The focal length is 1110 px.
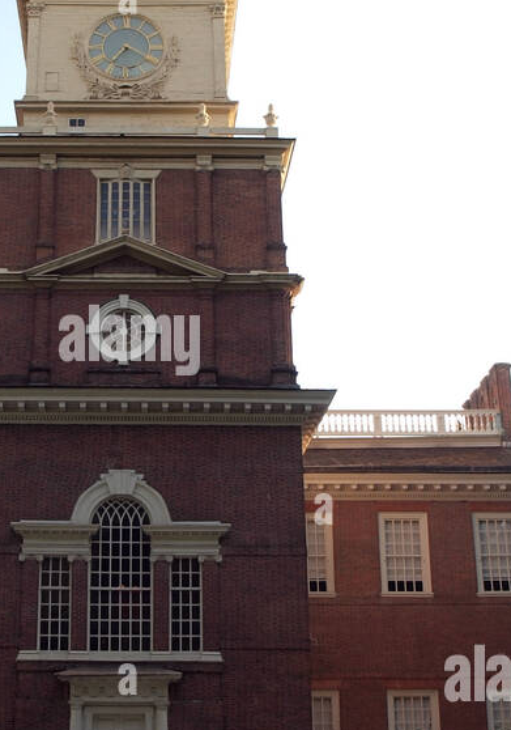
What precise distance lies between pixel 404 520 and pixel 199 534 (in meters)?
10.2

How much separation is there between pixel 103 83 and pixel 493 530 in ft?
56.5

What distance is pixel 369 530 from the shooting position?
3323 cm

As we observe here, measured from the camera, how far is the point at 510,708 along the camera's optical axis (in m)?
31.8

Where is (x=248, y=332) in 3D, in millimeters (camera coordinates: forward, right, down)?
(27618, -201, -782)

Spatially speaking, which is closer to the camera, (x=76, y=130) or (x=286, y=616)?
(x=286, y=616)

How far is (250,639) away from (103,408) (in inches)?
242

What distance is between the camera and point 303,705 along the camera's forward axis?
24.2 metres

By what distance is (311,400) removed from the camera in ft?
85.5

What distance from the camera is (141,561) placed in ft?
82.1

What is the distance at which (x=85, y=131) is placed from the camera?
2964 centimetres

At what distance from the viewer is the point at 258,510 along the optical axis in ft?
83.5

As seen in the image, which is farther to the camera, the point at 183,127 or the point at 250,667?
the point at 183,127

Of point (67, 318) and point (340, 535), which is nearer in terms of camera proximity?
point (67, 318)

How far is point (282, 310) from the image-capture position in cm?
2775

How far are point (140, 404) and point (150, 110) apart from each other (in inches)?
403

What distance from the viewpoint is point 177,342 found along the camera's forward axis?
27160 mm

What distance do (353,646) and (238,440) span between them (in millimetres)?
9242

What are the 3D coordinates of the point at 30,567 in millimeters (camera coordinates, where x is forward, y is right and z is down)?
(24526, -5062, 4547)

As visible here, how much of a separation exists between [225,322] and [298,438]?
356 cm

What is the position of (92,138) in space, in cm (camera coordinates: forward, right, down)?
(2880, -427, -589)
